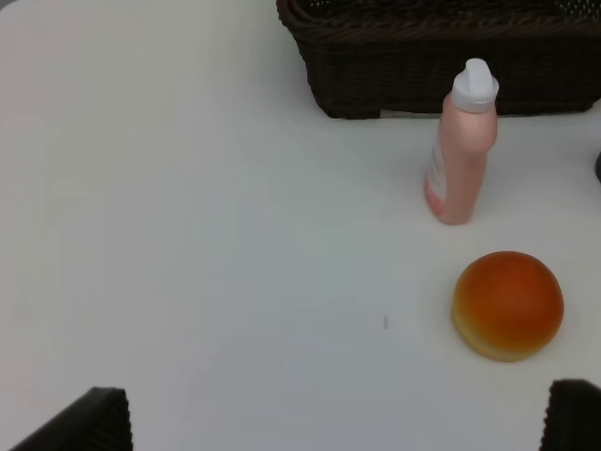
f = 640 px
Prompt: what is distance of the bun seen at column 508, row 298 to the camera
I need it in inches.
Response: ~15.2 inches

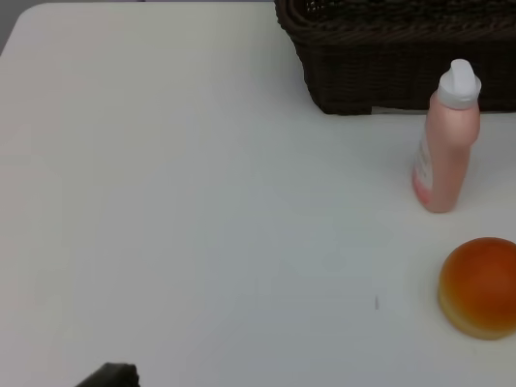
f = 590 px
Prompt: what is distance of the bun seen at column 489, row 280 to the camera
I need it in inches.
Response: ~15.2 inches

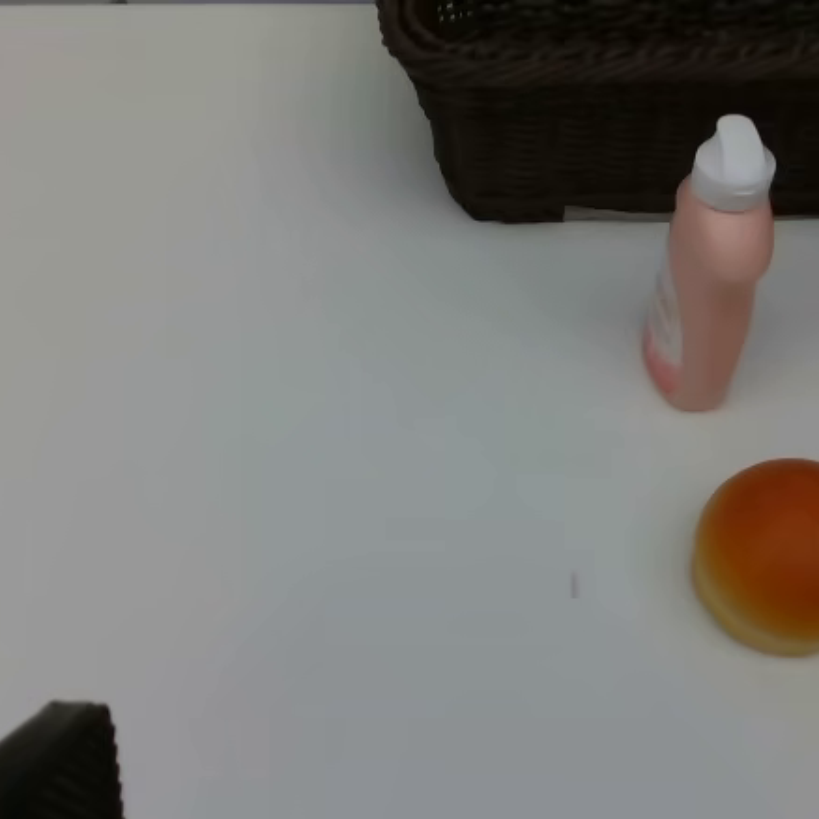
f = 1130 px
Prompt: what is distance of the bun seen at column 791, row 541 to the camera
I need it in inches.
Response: ~15.2 inches

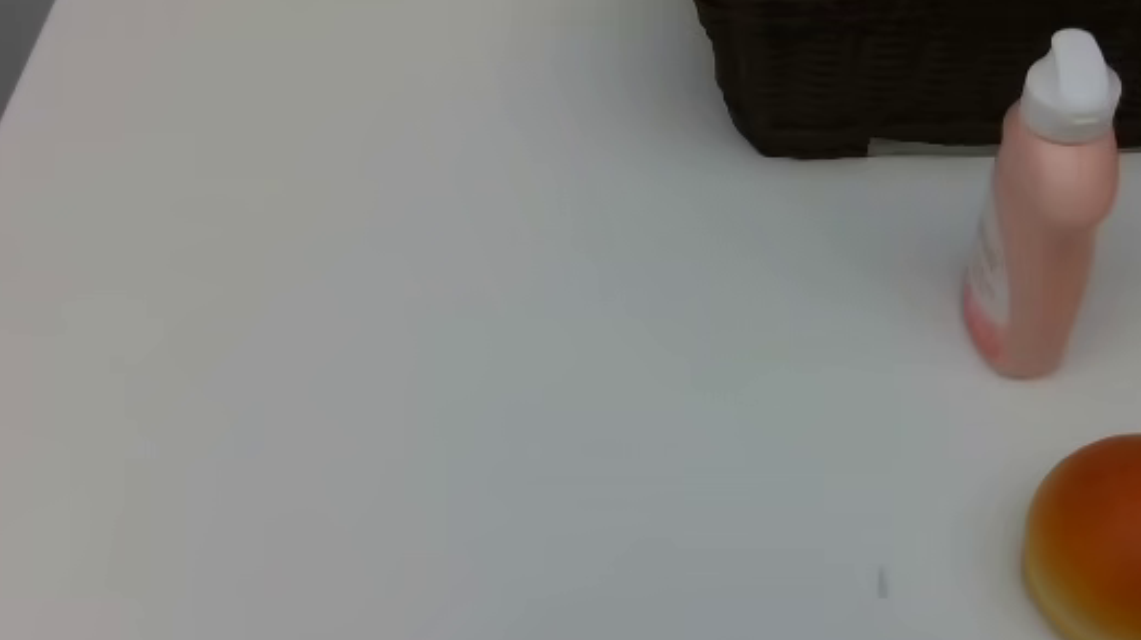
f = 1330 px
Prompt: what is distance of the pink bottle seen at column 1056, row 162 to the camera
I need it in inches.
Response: ~16.0 inches

